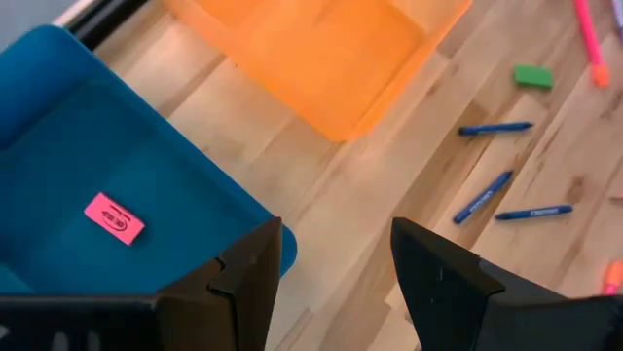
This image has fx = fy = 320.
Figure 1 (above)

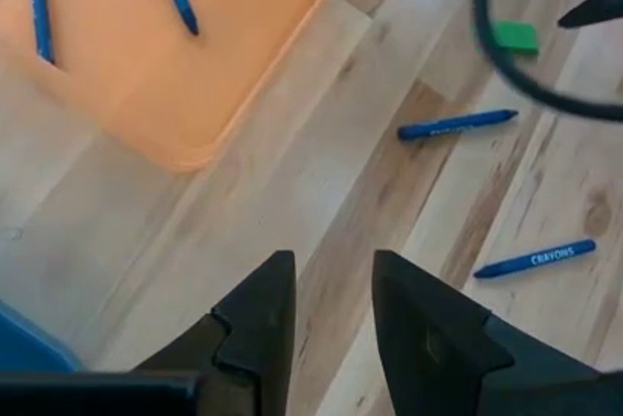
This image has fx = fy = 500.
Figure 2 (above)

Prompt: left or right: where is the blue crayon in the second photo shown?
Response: right

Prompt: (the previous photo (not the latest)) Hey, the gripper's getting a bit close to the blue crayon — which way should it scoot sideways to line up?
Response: right

